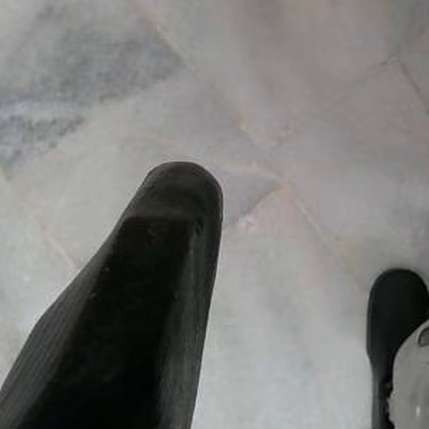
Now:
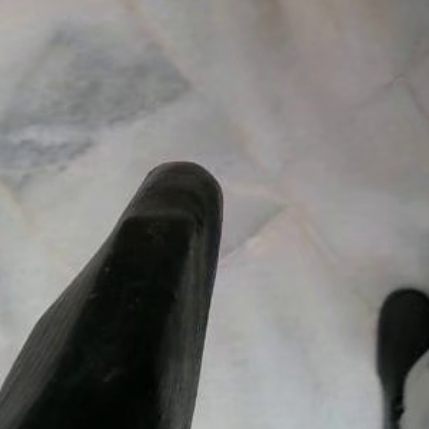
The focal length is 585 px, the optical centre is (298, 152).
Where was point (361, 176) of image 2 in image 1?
[354, 155]
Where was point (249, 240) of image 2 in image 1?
[242, 219]
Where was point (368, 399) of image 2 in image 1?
[358, 378]
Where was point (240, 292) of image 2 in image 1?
[232, 270]
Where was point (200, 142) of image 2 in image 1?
[192, 119]
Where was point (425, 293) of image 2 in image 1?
[417, 273]
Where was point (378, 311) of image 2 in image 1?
[369, 290]
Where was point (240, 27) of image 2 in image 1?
[234, 3]
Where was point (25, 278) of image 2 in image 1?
[15, 254]
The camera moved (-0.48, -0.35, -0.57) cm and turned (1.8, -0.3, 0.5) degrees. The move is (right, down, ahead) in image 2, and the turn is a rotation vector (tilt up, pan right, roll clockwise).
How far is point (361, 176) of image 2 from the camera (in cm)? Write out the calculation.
Match in image 1: (354, 155)
Lens distortion: small
Without the rotation = (354, 155) rotated by (-1.8, 0.3, -0.5) degrees = (357, 173)
Shift in x = 357 - 361 = -4 px, too small to triangulate
Depth by eye ≈ 65.4 cm
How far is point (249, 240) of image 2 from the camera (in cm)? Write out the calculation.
Match in image 1: (242, 219)
Lens distortion: small
Without the rotation = (242, 219) rotated by (-1.8, 0.3, -0.5) degrees = (246, 238)
Shift in x = 246 - 249 = -3 px, too small to triangulate
Depth by eye ≈ 65.2 cm
